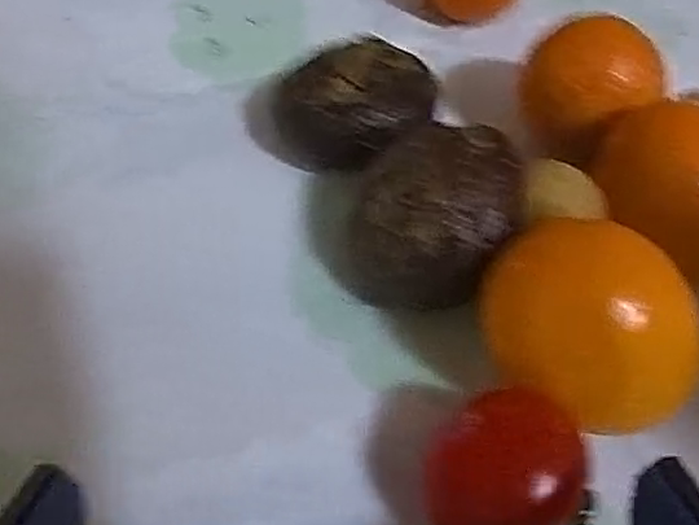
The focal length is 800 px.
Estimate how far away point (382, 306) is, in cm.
17.1
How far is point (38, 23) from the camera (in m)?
0.245
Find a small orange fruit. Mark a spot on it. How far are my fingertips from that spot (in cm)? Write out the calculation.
Where the fingertips would meet: at (355, 461), depth ~ 13.1 cm
Small orange fruit: at (592, 319), depth ~ 13.0 cm
Ahead = object depth - fingertip depth = 13.0 - 13.1 = -0.1 cm
Right of the fingertips ~ 4.0 cm
Down from the fingertips ~ -2.4 cm
Distance = sqrt(ahead**2 + right**2 + down**2) = sqrt((-0.1)**2 + 4.0**2 + (-2.4)**2) = 4.7 cm
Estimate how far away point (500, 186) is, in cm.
15.8
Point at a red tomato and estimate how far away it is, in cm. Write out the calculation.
Pixel: (505, 472)
Edge pixels: (425, 473), (587, 473)
Apparent span = 587 - 425 = 162 px
Physical span ~ 2.7 cm
Depth = focal length * physical span / apparent span = 800 * 2.7 / 162 = 13.3 cm
